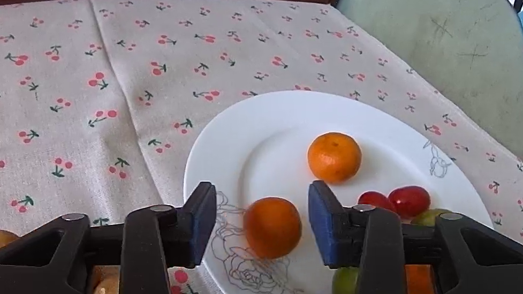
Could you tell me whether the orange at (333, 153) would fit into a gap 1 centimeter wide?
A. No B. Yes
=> A
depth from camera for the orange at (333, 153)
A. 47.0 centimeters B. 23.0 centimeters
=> B
